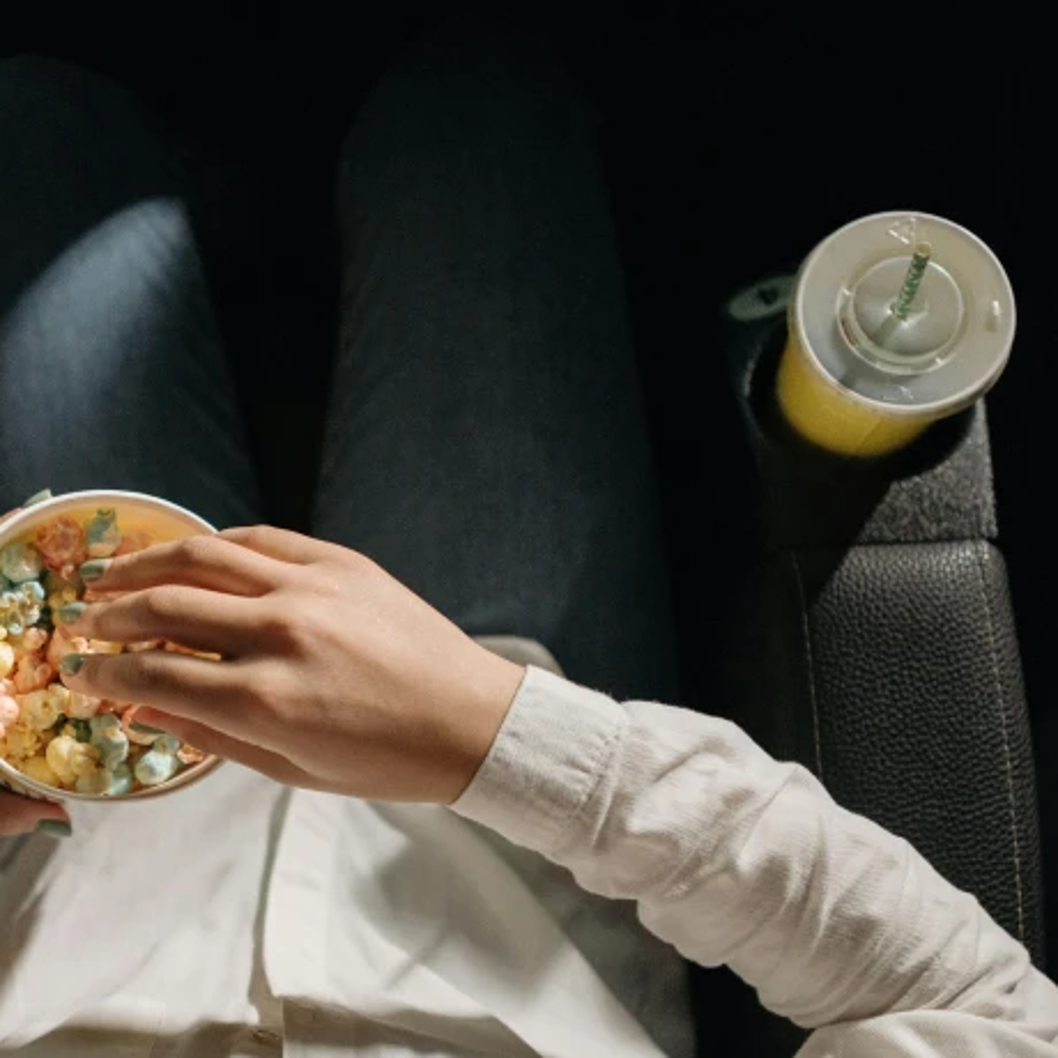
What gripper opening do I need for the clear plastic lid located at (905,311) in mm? 89 millimeters
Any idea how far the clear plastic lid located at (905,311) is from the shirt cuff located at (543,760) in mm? 241 millimeters
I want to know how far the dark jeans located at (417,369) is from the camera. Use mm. 837 millimeters
